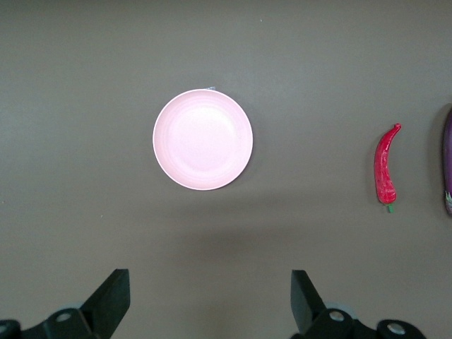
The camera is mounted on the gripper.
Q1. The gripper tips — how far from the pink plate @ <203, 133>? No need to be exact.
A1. I estimate 42 cm.

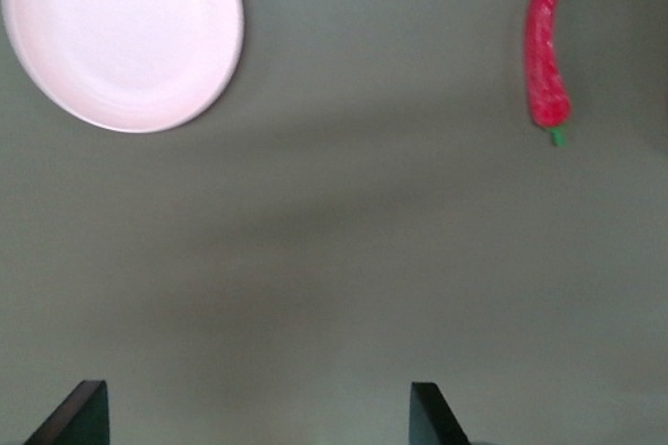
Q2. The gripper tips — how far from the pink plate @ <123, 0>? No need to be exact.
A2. I estimate 39 cm.

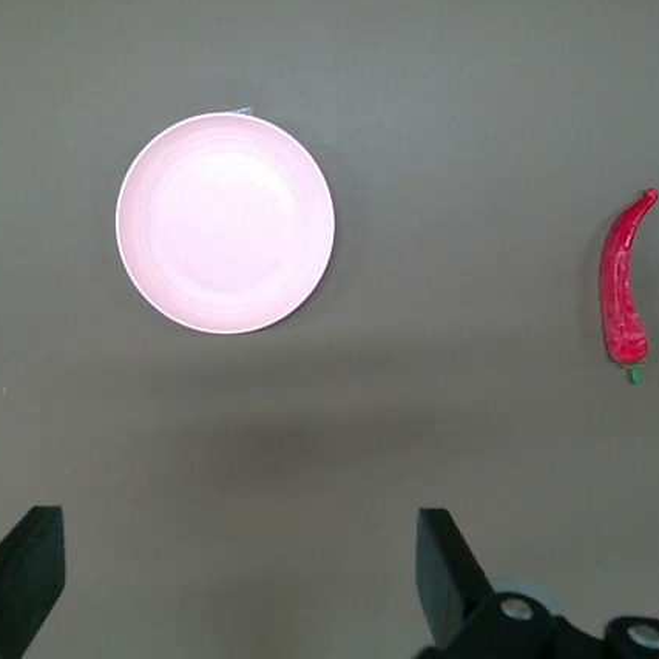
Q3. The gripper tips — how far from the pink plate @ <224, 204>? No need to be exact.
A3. I estimate 42 cm.

